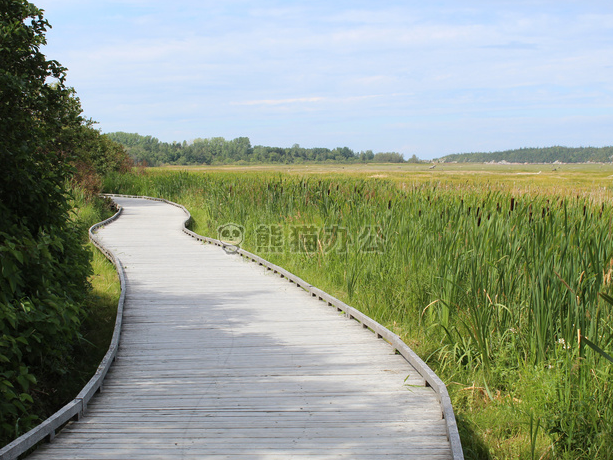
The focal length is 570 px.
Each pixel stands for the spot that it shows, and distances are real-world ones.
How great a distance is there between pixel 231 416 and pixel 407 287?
315 centimetres

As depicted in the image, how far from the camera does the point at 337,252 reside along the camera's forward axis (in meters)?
9.11

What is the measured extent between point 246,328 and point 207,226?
35.9 feet

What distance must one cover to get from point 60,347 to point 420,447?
3308 mm

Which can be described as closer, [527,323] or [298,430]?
[298,430]

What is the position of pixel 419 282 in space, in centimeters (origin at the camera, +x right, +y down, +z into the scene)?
(126, 58, 639)

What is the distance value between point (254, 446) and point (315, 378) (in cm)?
130

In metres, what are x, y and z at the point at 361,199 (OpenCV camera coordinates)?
(1.10, -0.61, 11.58)

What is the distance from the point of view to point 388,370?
489 cm

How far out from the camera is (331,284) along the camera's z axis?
843cm

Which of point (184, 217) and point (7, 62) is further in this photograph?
point (184, 217)

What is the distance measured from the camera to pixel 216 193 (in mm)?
19215

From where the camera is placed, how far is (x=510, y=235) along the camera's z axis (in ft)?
19.7

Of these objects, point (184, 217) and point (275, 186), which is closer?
point (275, 186)

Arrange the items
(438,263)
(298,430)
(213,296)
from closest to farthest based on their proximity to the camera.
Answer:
(298,430) < (438,263) < (213,296)

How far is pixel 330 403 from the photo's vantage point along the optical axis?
4222 millimetres

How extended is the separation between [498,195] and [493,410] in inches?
335

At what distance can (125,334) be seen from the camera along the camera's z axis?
613 cm

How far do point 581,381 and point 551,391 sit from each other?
0.25 m

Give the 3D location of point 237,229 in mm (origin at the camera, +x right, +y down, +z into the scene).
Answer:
(-1732, -10, 14416)

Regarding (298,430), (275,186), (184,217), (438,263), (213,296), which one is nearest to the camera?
(298,430)

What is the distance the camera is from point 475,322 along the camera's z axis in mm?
5028

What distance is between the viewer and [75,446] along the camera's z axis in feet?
11.7
